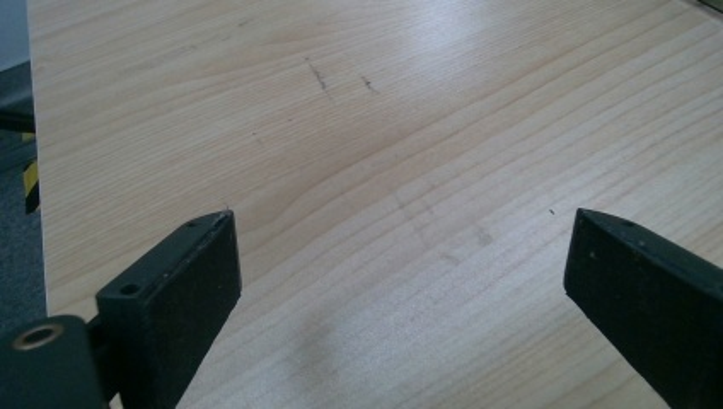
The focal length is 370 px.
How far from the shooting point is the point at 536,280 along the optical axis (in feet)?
0.445

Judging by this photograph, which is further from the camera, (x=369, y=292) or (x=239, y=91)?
(x=239, y=91)

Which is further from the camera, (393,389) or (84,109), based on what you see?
(84,109)

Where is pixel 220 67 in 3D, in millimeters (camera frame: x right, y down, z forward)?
(-81, -79, 213)

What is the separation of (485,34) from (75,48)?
25.5cm

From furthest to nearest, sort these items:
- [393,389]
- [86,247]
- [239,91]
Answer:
[239,91]
[86,247]
[393,389]

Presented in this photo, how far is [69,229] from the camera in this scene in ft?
0.547

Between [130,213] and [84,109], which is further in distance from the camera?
[84,109]

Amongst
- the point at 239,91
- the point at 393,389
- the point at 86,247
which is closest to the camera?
the point at 393,389

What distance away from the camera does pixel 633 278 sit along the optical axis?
2.88 inches

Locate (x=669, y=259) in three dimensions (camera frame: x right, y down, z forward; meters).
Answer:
(0.058, 0.010, 0.069)

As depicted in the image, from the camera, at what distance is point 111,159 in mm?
186

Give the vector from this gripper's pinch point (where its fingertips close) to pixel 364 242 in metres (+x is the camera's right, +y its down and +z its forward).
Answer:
(-0.009, 0.008, 0.036)

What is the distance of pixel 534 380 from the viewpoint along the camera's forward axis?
0.393 feet

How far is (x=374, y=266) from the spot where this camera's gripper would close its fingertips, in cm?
3.5

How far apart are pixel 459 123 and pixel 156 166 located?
148 mm

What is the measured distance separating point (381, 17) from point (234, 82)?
0.095m

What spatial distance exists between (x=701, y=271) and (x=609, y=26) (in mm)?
187

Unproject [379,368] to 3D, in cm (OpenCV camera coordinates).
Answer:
(0.6, 5.6, 12.6)

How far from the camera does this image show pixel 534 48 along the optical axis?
0.195 meters

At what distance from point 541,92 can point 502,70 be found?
0.023 m

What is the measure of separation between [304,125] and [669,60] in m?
0.184

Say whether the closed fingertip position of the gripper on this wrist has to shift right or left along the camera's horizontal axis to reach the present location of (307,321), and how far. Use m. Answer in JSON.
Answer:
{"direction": "left", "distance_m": 0.030}

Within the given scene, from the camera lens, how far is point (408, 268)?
143mm

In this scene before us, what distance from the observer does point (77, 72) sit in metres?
0.224

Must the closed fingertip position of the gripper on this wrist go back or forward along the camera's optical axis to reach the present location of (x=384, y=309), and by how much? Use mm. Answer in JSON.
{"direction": "forward", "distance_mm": 22}

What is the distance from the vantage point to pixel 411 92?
18.8cm
